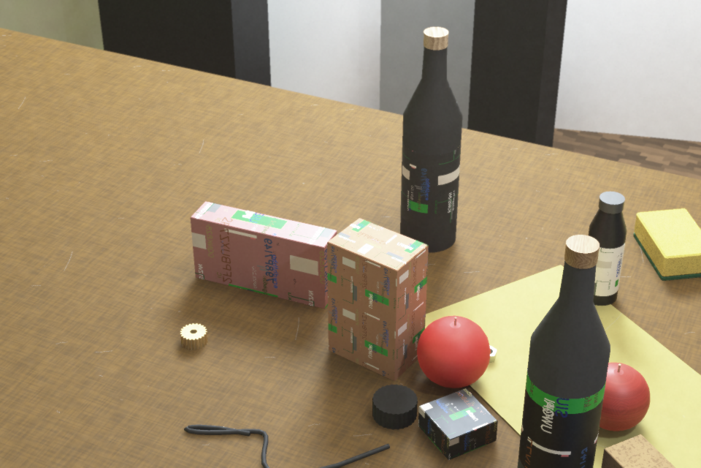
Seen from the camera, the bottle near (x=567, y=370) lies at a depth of 1.1 m.
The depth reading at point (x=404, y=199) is 1.6 m.
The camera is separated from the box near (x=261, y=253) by 1.5 m.
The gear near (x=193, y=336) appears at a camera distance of 1.5 m.
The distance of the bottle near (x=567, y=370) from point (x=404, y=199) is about 0.5 m.
